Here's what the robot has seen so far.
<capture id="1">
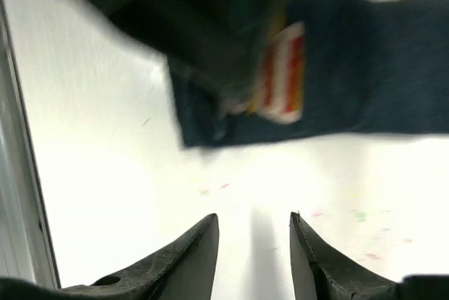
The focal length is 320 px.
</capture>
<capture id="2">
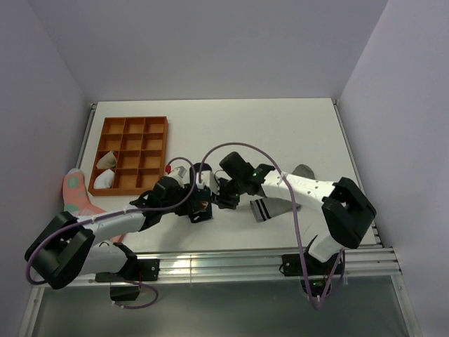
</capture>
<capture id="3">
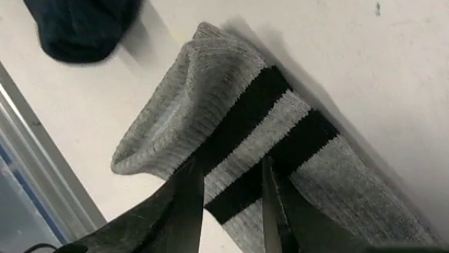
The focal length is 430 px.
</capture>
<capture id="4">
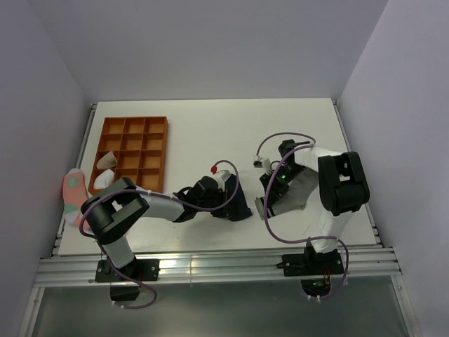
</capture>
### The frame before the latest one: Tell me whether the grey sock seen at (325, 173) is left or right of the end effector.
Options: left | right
right

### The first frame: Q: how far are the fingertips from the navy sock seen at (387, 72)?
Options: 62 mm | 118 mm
118 mm

